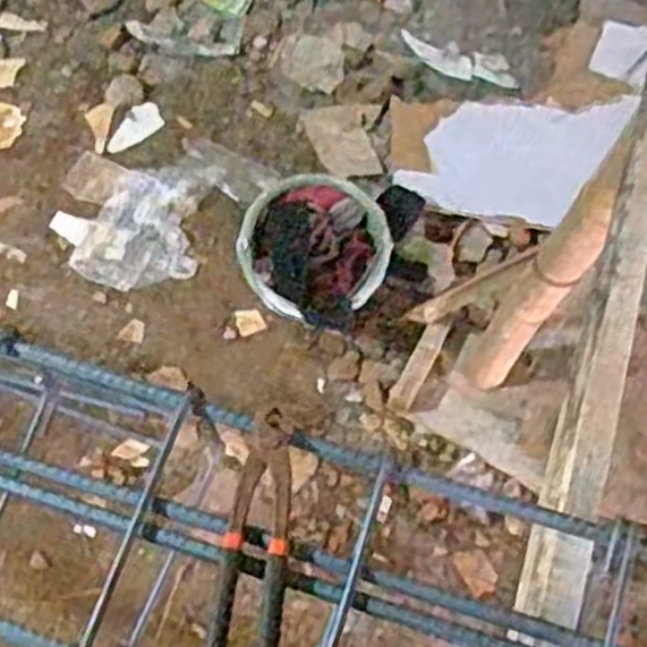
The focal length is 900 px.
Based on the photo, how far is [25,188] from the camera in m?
1.653

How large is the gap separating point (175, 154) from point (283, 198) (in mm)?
336

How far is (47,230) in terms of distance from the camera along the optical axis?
1615 millimetres

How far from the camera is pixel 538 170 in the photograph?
1.647 meters

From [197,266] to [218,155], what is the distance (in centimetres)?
23.5

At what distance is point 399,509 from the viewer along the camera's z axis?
141.2 cm

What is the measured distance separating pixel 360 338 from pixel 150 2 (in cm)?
85.5

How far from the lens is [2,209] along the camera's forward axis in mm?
1630

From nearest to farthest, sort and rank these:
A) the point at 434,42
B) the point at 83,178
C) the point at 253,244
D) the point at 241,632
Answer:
the point at 241,632 < the point at 253,244 < the point at 83,178 < the point at 434,42

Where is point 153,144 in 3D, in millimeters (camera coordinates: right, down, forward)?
(-324, -341, 1702)

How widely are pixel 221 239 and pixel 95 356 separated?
30.6cm

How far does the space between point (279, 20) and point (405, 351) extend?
2.565 feet

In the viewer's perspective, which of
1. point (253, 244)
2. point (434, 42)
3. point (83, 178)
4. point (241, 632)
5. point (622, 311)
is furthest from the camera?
point (434, 42)

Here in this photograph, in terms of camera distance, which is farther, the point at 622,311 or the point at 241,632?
the point at 241,632

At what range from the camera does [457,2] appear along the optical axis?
187.1 cm

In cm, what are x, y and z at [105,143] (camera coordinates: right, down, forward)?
(-41.3, -34.2, 169.7)

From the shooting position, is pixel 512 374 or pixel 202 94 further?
pixel 202 94

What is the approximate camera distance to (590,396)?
64.7 cm

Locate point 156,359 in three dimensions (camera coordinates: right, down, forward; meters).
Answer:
(-0.286, 0.062, 1.538)

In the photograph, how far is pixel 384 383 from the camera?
4.931 feet

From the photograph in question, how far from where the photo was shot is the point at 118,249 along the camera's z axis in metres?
1.604

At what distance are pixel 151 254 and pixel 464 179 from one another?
0.583 meters

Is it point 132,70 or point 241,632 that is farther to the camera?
point 132,70
